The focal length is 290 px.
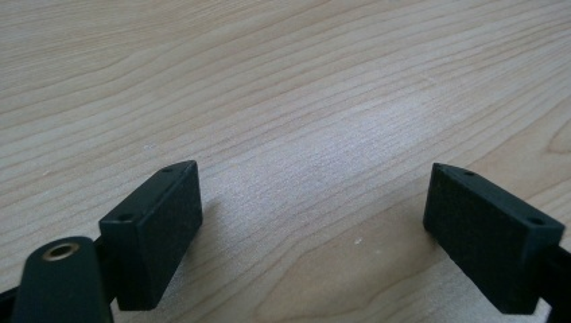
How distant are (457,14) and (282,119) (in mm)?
119

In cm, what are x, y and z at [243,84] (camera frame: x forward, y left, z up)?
(13.4, 2.0, 3.6)

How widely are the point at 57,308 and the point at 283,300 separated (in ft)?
0.215

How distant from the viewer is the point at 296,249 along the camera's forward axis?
0.335ft

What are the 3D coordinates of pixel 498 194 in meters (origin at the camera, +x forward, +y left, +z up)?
(0.067, -0.050, -0.008)

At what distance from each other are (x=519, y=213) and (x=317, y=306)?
0.063 metres

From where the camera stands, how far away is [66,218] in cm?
10.5

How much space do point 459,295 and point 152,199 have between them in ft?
0.325

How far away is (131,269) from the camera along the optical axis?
0.199 ft

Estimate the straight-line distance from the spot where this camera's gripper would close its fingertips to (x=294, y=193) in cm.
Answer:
0.8

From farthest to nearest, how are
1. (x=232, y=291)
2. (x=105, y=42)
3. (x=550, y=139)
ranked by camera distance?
(x=105, y=42), (x=550, y=139), (x=232, y=291)

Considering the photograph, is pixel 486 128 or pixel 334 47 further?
pixel 334 47

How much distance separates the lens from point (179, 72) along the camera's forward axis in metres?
0.137

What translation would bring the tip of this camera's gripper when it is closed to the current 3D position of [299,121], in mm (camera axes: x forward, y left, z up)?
(12, 4, 25)

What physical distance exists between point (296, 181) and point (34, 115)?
0.383ft

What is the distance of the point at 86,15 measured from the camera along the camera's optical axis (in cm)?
15.5

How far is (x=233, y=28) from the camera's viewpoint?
15.1 centimetres

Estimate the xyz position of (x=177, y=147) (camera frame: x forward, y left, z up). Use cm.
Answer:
(11.9, 4.4, 0.6)

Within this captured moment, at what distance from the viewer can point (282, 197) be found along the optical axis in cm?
11.0

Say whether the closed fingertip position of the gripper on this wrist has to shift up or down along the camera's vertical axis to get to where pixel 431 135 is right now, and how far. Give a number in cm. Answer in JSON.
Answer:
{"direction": "up", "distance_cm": 1.9}

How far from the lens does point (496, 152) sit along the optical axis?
4.71 inches

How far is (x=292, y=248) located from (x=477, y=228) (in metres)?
0.056

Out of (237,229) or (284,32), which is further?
(284,32)

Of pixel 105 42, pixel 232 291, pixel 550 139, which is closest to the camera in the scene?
pixel 232 291

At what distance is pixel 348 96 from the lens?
13.2cm

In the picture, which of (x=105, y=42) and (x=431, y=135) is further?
(x=105, y=42)

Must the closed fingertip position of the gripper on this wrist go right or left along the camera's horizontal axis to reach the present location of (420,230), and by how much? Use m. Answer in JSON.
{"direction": "right", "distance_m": 0.039}
